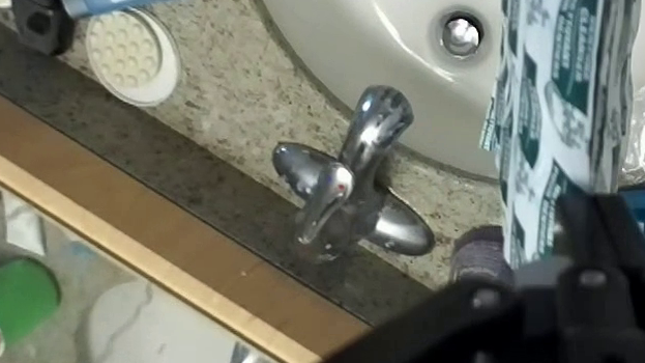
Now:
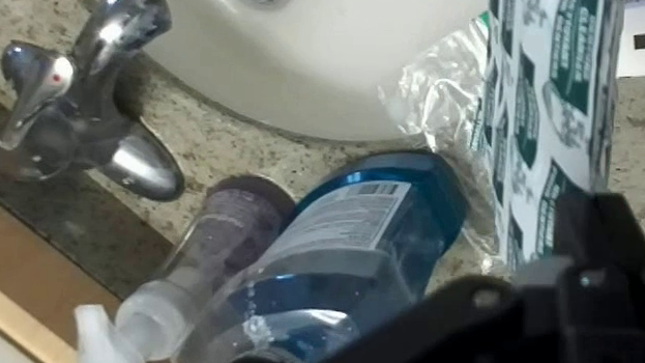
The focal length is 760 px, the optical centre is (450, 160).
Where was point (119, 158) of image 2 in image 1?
[380, 226]
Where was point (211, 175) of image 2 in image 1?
[456, 229]
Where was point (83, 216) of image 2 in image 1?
[359, 278]
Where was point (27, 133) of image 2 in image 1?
[320, 229]
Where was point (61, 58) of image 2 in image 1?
[340, 167]
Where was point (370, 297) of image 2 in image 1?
hidden
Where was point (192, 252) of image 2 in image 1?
hidden
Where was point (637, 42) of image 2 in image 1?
out of view
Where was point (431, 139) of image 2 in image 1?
out of view
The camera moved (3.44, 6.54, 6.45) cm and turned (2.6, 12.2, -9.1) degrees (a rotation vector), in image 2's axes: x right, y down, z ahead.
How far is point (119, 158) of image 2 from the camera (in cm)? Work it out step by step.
In image 1: (380, 226)
Lens distortion: small
With the camera's turn undone = (380, 226) rotated by (-2.6, -12.2, 9.1) degrees = (198, 239)
Parallax in y = 239 - 158 = 81 px
Pixels from centre = 239 - 160 = 79 px
Depth = (focal length * move down - pixels from centre * move ahead) / parallax = (760 * 6.54 - 79 * 6.45) / 81 = (4970.4 - 509.55) / 81 = 4460.85 / 81 = 55.1 cm
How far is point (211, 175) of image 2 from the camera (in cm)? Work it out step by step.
In image 1: (456, 229)
Lens distortion: small
With the camera's turn undone = (456, 229) rotated by (-2.6, -12.2, 9.1) degrees = (278, 253)
Parallax in y = 253 - 175 = 78 px
Pixels from centre = 253 - 160 = 93 px
Depth = (focal length * move down - pixels from centre * move ahead) / parallax = (760 * 6.54 - 93 * 6.45) / 78 = (4970.4 - 599.85) / 78 = 4370.55 / 78 = 56.0 cm
